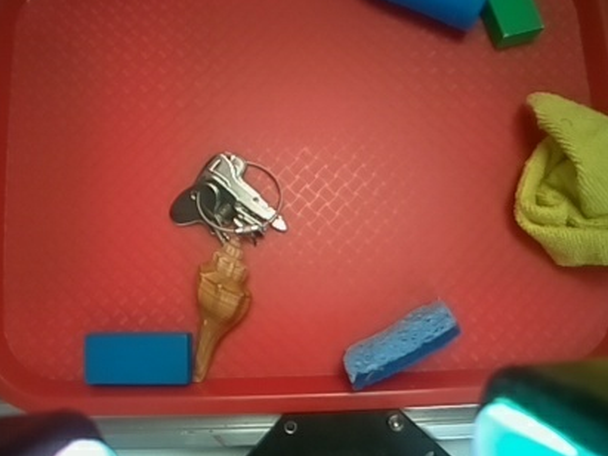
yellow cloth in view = Yes
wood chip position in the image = Wood chip not visible
